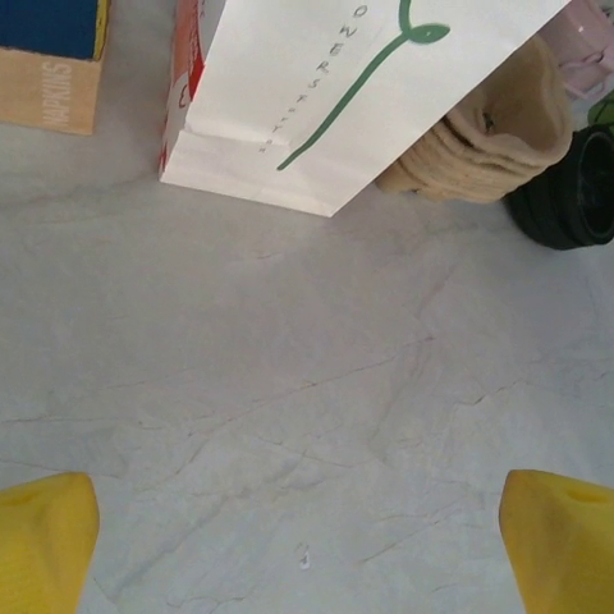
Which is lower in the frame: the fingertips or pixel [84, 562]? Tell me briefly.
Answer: Pixel [84, 562] is lower in the frame.
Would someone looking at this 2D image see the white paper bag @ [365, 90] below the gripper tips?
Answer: No.
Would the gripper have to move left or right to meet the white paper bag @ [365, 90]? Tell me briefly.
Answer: Right, that's it.
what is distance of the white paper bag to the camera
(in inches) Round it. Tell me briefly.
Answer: 9 in from the camera.
